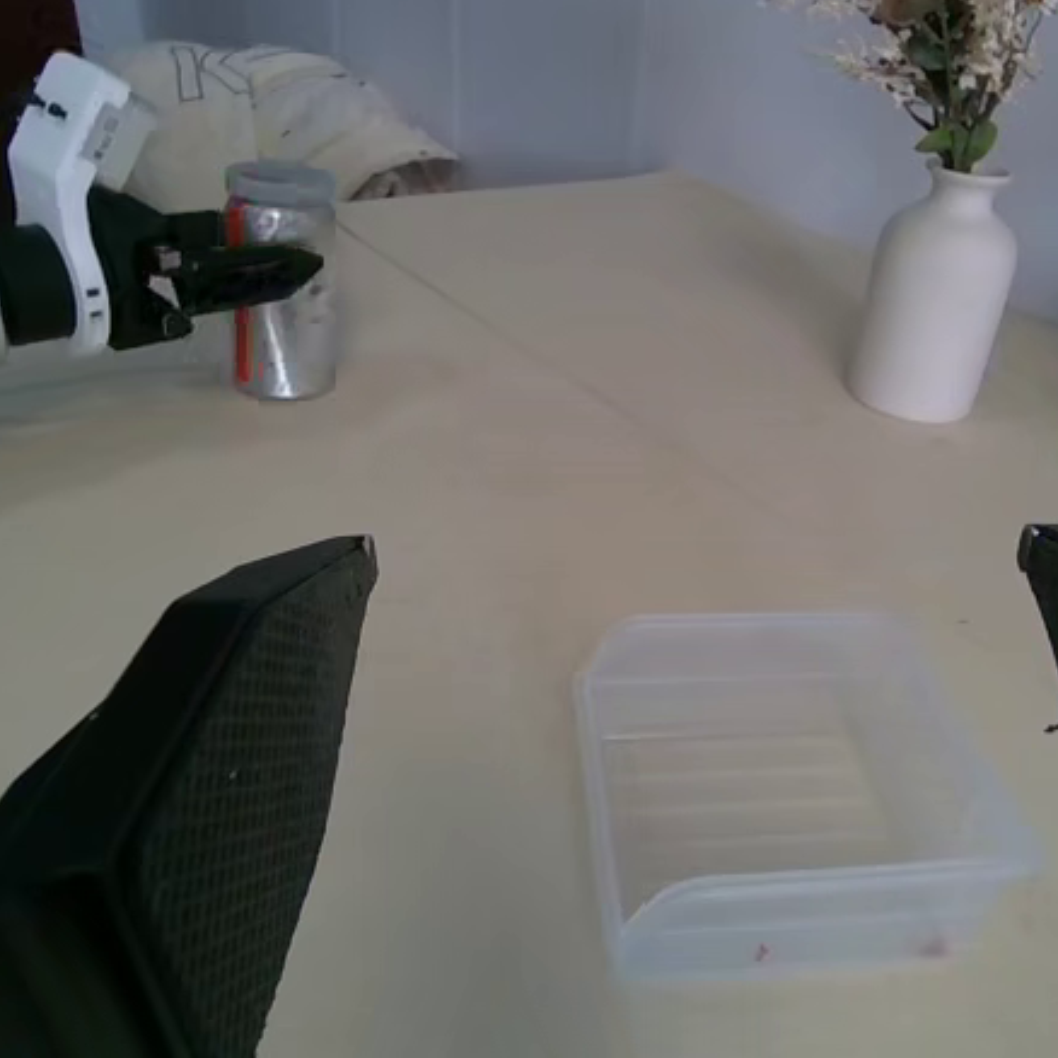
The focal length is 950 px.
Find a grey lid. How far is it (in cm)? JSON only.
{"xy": [266, 182], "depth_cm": 45.8}
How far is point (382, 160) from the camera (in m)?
1.226
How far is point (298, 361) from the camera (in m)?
0.498
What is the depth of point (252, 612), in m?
0.074
